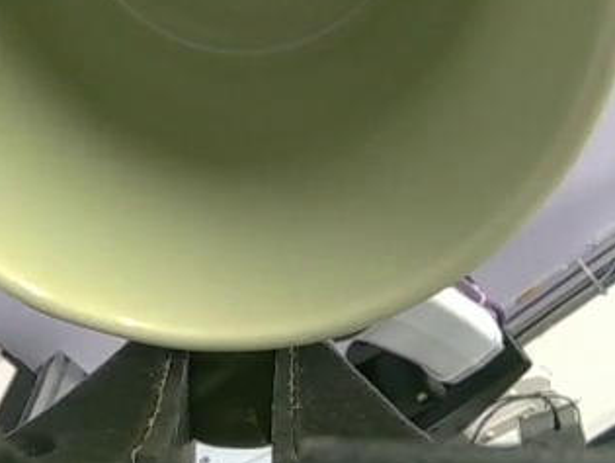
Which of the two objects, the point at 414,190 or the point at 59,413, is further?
the point at 414,190

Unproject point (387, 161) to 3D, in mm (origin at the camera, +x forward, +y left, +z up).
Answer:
(118, -12, 11)

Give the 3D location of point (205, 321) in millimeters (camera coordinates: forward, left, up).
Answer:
(99, 13, -11)

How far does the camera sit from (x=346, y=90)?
0.140 metres

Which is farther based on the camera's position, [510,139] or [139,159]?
[139,159]

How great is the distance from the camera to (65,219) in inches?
4.16

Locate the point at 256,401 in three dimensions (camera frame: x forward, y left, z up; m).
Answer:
(0.116, 0.008, -0.026)

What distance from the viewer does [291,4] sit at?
155 mm

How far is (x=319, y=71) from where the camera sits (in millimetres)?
148

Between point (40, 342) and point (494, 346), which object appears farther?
point (40, 342)

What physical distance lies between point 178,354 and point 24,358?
0.796 metres

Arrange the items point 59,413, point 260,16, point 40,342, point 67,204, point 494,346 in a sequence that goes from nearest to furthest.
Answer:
point 59,413 → point 67,204 → point 260,16 → point 494,346 → point 40,342

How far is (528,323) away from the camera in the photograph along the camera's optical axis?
0.826 meters

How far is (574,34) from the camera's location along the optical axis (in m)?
0.092

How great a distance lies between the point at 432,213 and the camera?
0.335 ft

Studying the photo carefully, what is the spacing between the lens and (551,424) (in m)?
0.833

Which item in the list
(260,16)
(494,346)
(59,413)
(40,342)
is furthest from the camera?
(40,342)

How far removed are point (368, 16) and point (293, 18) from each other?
0.016m

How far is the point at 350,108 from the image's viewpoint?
13.6 cm

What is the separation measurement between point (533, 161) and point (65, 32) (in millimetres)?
88

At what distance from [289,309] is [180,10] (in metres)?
0.081

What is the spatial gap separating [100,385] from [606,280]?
78.2 centimetres

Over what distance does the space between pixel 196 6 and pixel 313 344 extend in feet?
0.265
